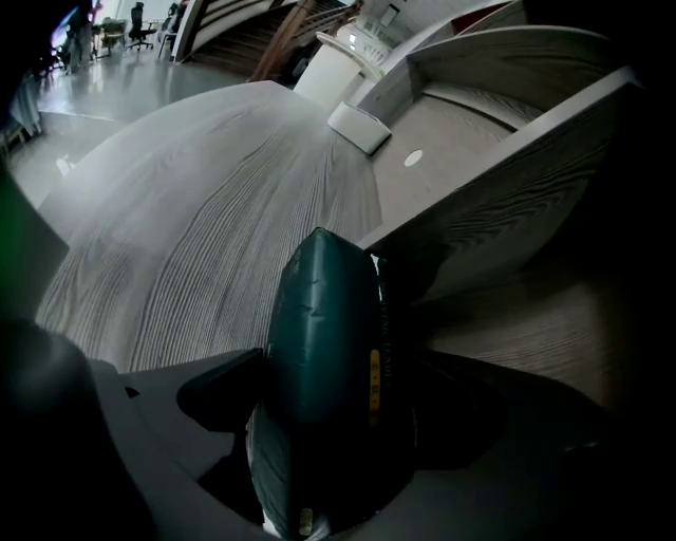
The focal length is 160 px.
Q: Is the point at column 278, row 279 located more distant from the camera compared to the point at column 346, row 179? Yes or no?
A: no
Q: In this picture, how far from the camera is the point at column 255, row 192 in mm?
A: 162 millimeters
Q: Which sits closer to the camera, the point at column 298, row 209 or the point at column 217, row 207, in this frame?
A: the point at column 217, row 207
Q: Give me the range from the camera to the point at column 445, row 145. Answer in mm.
A: 217 millimeters
Q: Depth estimate for the point at column 327, row 237, please. Answer in mm.
A: 108 millimeters
